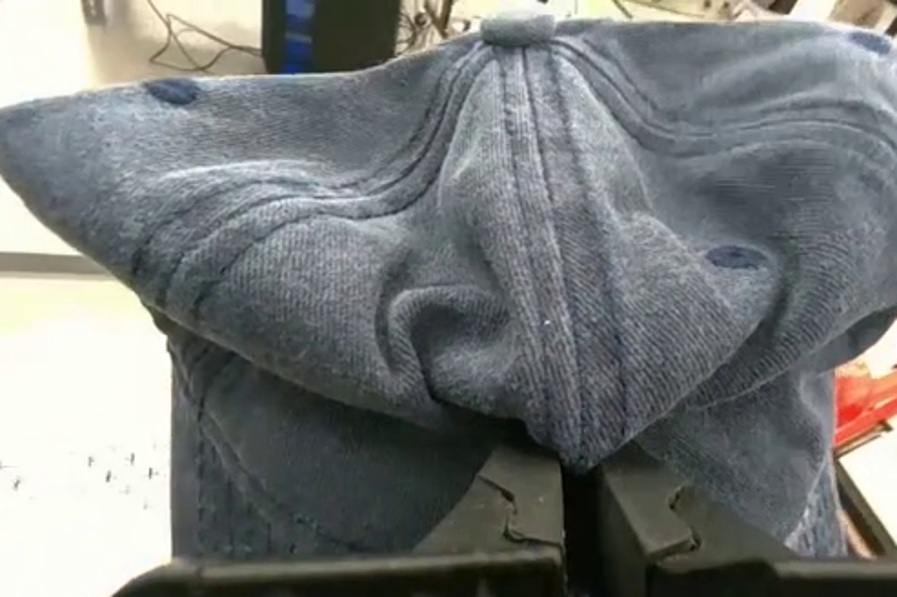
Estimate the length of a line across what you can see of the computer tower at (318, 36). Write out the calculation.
Real span ≈ 51.5 cm
Endpoints: (262, 36), (395, 36)
Span in pixels = 395 − 262 = 133 px
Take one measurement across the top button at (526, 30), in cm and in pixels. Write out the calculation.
Real span ≈ 1.6 cm
Endpoints: (481, 30), (554, 30)
Span in pixels = 554 − 481 = 73 px
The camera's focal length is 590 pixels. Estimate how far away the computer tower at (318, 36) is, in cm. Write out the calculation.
Distance from the camera = focal length × real span ÷ span in pixels = 590 × 51.5 ÷ 133 = 228.5 cm
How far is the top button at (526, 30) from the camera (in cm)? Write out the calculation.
Distance from the camera = focal length × real span ÷ span in pixels = 590 × 1.6 ÷ 73 = 12.9 cm
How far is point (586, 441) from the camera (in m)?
0.085
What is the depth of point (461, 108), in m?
0.123
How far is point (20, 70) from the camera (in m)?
2.015
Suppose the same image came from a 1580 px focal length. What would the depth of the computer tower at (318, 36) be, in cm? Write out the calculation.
Distance from the camera = focal length × real span ÷ span in pixels = 1580 × 51.5 ÷ 133 = 611.8 cm
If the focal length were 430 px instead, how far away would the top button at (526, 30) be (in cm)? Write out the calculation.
Distance from the camera = focal length × real span ÷ span in pixels = 430 × 1.6 ÷ 73 = 9.4 cm
